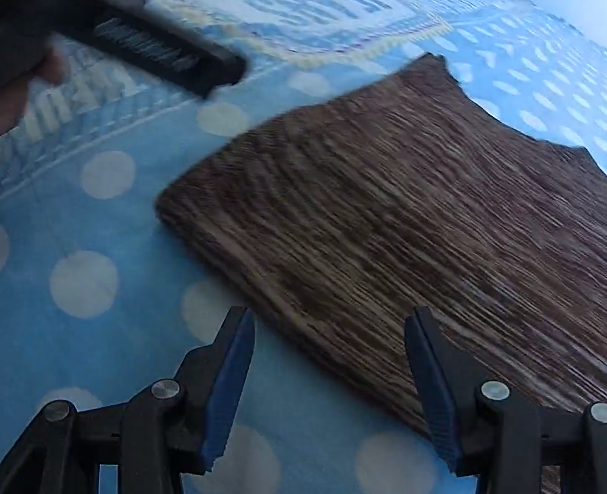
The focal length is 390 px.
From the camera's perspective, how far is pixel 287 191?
6.52 inches

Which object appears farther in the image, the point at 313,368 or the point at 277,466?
the point at 313,368

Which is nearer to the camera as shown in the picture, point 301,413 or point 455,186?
point 301,413

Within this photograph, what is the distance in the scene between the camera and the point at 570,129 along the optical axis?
0.990 ft

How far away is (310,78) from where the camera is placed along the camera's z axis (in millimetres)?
237

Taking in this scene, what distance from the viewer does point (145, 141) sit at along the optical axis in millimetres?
174

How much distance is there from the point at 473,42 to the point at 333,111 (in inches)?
11.61

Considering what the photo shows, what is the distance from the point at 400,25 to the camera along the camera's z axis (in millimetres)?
344

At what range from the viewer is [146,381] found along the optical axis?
110mm

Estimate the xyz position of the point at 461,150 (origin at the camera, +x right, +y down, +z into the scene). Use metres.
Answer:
(0.098, -0.059, 0.218)

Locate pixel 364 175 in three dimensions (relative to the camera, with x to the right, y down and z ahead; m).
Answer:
(0.030, -0.035, 0.184)

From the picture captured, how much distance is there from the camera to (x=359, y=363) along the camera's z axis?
128 millimetres

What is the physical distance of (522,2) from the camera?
0.799 metres

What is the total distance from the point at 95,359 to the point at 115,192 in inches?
2.93

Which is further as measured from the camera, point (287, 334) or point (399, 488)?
point (287, 334)

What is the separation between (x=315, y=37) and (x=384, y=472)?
30.1 centimetres

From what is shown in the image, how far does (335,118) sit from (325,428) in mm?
160

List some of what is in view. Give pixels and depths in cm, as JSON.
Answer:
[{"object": "brown knit garment", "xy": [448, 237], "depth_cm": 17.1}, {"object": "blue dotted blanket", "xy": [73, 286], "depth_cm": 12.3}]
